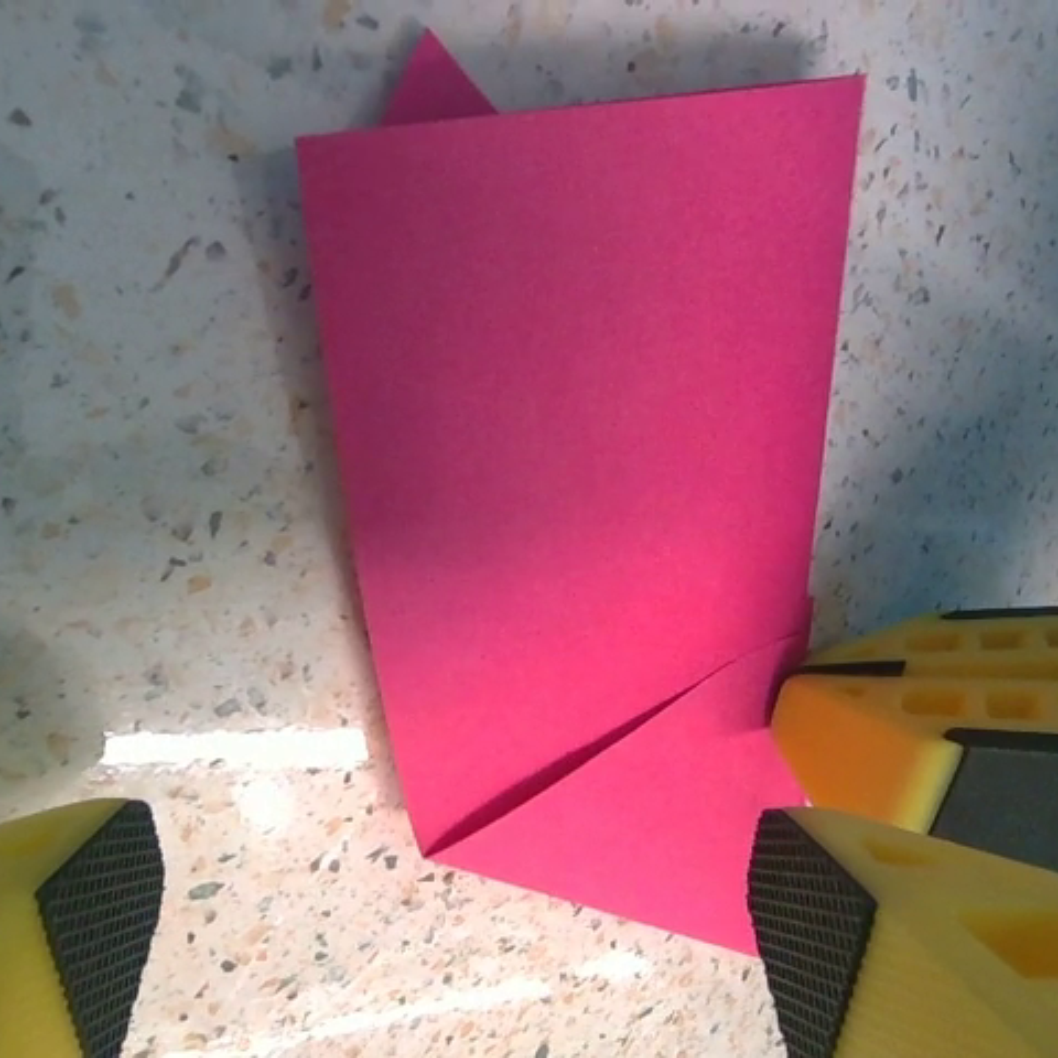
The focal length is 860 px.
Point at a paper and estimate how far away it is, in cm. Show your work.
Location: (576, 441)
Opposite edges: (518, 885), (582, 106)
Span in pixels = √((582 - 518)² + (885 - 106)²) = 782 px
Real span ≈ 12.2 cm
Depth = focal length × real span / span in pixels = 860 × 12.2 / 782 = 13.4 cm
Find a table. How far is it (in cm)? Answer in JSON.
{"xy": [3, 331], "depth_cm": 8.7}
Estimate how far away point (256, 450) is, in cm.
10.5
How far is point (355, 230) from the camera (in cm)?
10.0
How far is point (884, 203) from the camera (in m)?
0.155
